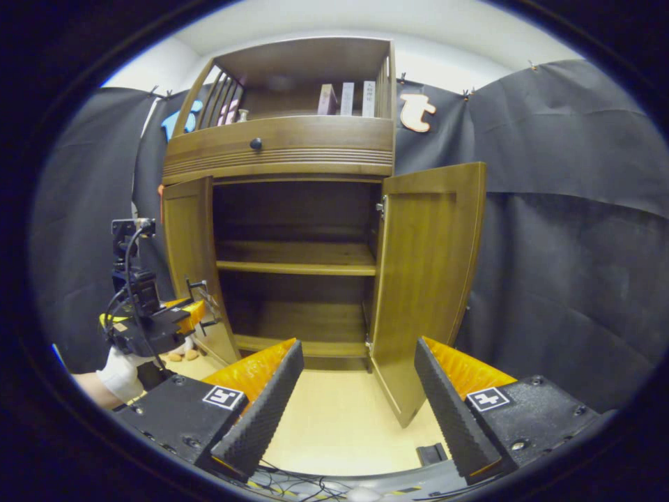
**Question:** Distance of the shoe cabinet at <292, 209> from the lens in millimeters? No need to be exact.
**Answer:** 832 millimeters

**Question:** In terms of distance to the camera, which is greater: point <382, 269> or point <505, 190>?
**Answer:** point <505, 190>

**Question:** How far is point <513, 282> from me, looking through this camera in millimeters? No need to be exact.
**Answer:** 717 millimeters

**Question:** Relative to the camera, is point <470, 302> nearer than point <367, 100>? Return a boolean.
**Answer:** false

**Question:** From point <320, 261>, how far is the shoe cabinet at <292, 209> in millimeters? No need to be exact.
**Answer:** 367 millimeters

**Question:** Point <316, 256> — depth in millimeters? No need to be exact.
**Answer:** 610 millimeters

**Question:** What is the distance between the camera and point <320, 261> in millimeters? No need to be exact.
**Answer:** 561 millimeters

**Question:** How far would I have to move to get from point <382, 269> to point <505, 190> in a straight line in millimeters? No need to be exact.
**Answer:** 778 millimeters

